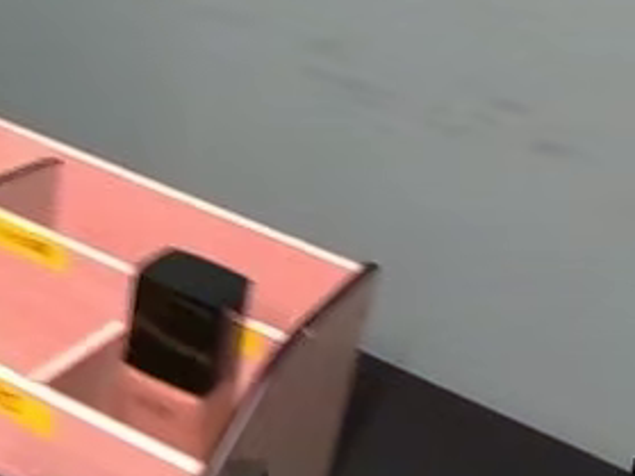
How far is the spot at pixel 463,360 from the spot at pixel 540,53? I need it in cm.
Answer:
~19.8 cm
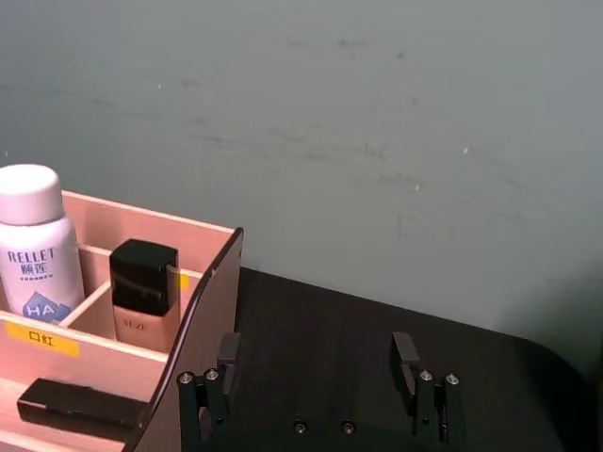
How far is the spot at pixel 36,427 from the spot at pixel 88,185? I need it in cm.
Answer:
~35.3 cm
